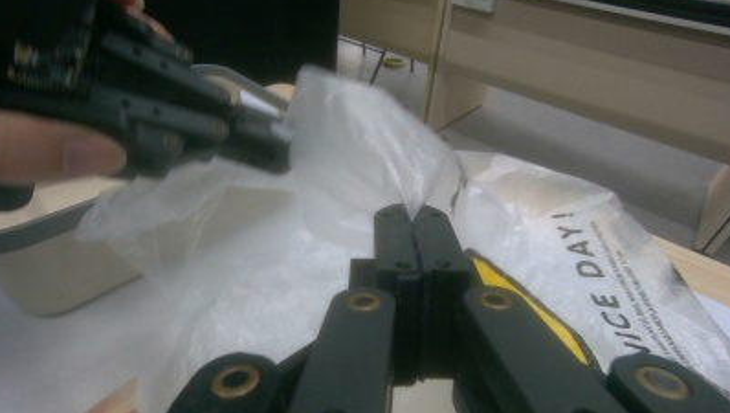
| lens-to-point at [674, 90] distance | 126.3 cm |
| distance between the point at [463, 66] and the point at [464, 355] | 176.7 cm |
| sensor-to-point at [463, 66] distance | 168.1 cm |
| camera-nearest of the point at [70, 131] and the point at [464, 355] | The point at [464, 355] |
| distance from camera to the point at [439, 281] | 7.8 cm |
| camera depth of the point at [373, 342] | 6.0 cm |
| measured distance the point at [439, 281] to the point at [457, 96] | 206.1 cm |
